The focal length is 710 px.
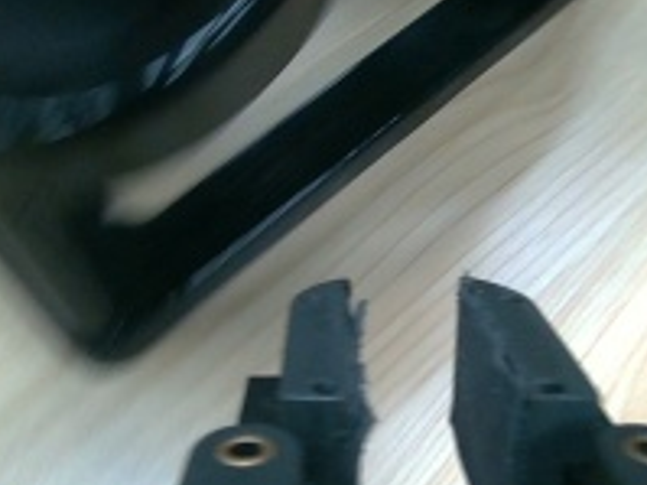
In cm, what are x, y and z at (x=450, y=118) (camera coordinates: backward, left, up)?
(-25.6, -4.5, 4.4)

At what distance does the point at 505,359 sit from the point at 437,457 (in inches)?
4.72

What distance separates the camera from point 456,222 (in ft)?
0.766

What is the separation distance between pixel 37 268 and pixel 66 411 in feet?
0.150

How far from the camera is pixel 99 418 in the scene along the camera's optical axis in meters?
0.199

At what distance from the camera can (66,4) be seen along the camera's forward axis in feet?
0.419

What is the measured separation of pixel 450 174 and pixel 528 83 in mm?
52

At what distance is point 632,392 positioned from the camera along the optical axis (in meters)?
0.204

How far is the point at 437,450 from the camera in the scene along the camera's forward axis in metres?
0.195

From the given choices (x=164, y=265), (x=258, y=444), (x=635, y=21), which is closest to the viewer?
(x=258, y=444)

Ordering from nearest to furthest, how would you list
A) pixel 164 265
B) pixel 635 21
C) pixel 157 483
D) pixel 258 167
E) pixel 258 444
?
1. pixel 258 444
2. pixel 157 483
3. pixel 164 265
4. pixel 258 167
5. pixel 635 21

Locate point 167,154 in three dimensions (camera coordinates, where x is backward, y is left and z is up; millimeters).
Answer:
(-140, 30, 17)

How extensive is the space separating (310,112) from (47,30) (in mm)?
126

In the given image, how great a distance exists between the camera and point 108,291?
206 millimetres

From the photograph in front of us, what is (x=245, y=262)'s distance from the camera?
221mm

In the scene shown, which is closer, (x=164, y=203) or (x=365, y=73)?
(x=164, y=203)

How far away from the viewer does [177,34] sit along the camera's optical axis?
13.0 centimetres

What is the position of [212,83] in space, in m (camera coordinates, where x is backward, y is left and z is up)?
(-0.133, 0.020, 0.029)

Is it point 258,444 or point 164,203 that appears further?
point 164,203

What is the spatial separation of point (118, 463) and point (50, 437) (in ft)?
0.070

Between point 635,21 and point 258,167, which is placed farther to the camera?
point 635,21

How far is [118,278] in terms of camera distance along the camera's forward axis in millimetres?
208

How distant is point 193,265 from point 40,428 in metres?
0.063
